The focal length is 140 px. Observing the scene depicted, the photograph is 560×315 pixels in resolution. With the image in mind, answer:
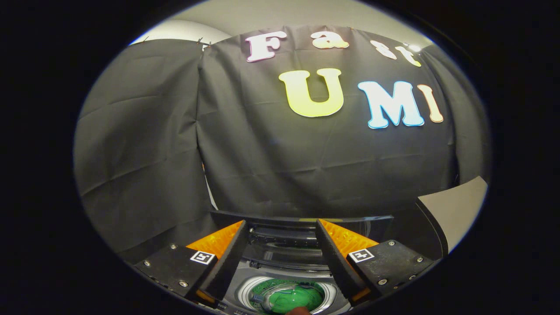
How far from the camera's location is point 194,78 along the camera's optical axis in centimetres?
56.2

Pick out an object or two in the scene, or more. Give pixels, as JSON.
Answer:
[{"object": "light-coloured panel", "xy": [455, 210]}, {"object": "washing machine", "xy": [284, 267]}]

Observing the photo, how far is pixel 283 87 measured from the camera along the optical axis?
610 mm

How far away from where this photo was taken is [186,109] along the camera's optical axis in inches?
21.65

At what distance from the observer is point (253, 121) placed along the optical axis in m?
0.627

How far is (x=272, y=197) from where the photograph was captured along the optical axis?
0.656 metres

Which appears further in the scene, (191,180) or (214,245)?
(191,180)

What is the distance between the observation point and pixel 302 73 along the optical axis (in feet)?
1.899

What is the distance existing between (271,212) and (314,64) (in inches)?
36.01

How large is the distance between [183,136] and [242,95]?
0.373m

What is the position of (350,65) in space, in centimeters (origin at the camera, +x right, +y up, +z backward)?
(36.3, 58.7, -52.5)

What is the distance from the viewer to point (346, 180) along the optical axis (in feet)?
2.033

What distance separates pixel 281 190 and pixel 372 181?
1.517ft

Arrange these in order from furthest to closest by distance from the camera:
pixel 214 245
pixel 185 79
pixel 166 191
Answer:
pixel 185 79 > pixel 166 191 > pixel 214 245

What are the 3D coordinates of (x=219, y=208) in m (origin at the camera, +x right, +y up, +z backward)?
(-0.350, -0.308, -0.663)

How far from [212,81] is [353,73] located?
0.764 metres

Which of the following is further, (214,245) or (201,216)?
(201,216)

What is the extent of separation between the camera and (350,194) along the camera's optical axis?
618 millimetres
